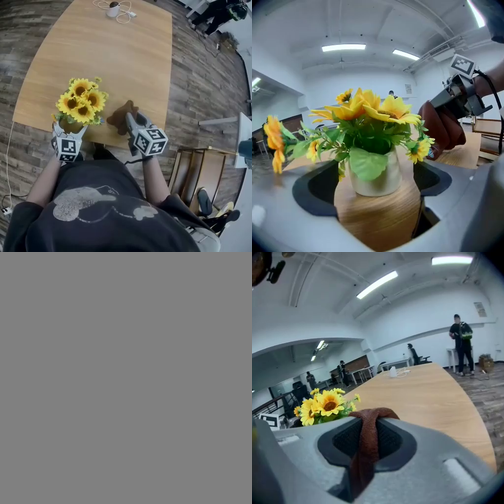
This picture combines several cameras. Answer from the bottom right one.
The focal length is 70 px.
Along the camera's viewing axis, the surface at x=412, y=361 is 284 centimeters out.
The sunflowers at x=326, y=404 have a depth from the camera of 17 centimeters.
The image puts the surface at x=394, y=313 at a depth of 236 centimeters.
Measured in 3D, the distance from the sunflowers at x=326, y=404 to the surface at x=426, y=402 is 37 centimeters.
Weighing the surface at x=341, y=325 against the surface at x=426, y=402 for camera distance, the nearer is the surface at x=426, y=402.
